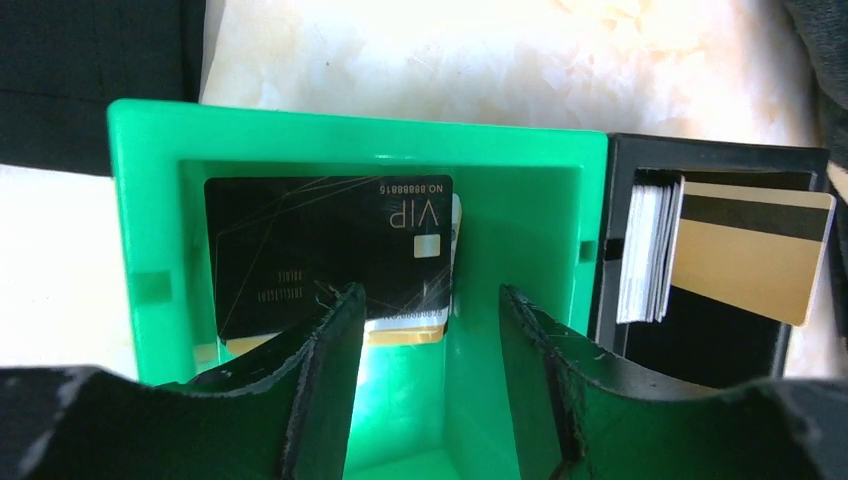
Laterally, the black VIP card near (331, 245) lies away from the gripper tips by 3 centimeters to the left.
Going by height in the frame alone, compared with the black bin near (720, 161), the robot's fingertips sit lower.
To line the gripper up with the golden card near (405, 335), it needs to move 1 centimeter to the left.
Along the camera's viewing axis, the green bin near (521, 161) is 11 centimeters out.
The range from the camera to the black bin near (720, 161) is 15 centimeters.
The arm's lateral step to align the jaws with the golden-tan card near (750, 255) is 14 centimeters to the right.
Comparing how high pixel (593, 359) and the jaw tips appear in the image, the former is lower.
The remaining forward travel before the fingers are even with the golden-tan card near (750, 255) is 3 centimeters.
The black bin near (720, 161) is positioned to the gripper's right.
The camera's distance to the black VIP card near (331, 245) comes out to 15 centimeters.
